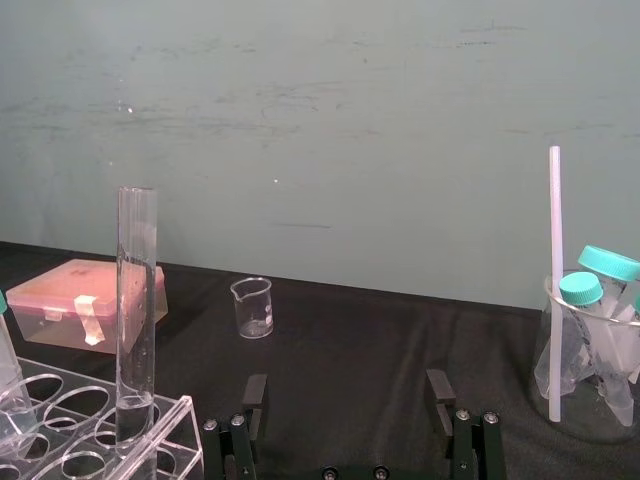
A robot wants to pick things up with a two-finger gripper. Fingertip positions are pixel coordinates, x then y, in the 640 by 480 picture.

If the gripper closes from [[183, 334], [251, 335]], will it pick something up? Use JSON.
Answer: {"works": false, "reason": "misses"}

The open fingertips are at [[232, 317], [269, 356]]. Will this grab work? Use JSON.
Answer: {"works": false, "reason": "finger_hits_object"}

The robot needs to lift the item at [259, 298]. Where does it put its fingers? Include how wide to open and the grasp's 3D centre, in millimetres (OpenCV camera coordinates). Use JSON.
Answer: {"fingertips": [[223, 316], [283, 307]], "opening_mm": 60, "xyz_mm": [-70, 66, 396]}

